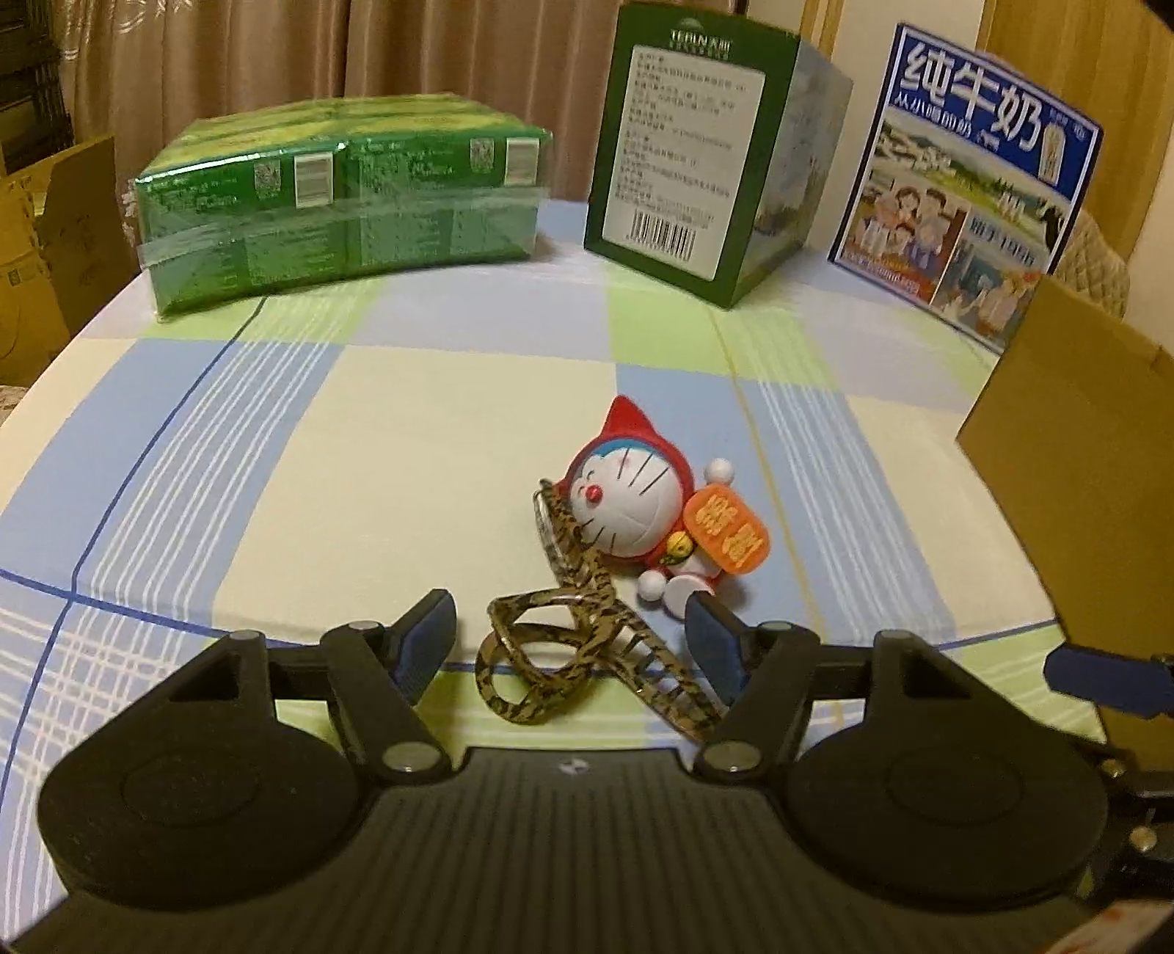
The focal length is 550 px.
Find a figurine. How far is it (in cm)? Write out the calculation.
Position in the image: (629, 494)
Edge pixels: (576, 456), (747, 572)
Size in the image = √((747 − 576)² + (572 − 456)²) = 207 px
True size ≈ 6.7 cm
Distance = focal length × true size / size in the image = 550 × 6.7 / 207 = 17.8 cm
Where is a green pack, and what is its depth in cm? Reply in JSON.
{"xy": [315, 190], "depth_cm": 26.4}
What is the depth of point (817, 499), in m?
0.24
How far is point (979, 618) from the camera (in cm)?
19.4
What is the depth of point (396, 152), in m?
0.27
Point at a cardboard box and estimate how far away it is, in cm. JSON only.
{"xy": [723, 114], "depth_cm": 28.2}
